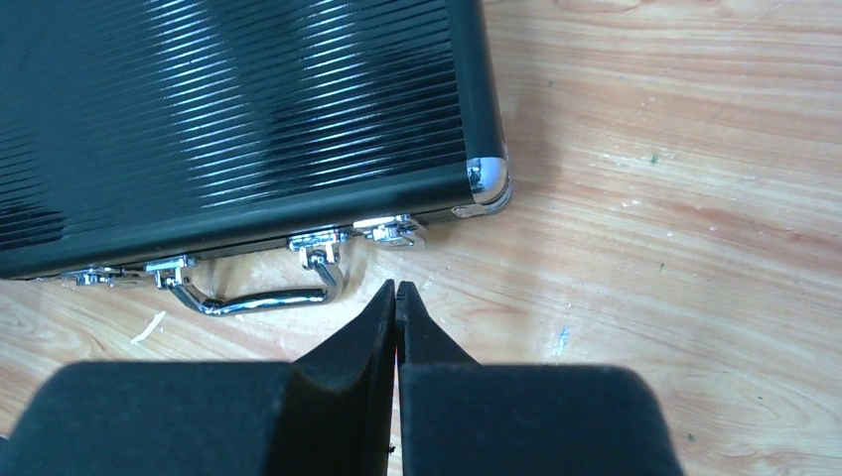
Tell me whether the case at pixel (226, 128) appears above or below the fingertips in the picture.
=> Above.
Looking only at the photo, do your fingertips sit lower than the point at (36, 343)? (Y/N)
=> N.
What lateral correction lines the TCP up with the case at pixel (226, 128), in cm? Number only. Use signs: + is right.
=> -8.5
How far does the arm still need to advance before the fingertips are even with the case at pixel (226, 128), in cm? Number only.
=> 8.8
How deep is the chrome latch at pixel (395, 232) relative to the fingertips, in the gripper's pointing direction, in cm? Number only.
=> 4.8
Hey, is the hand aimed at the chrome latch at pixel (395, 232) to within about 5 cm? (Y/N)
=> Y.
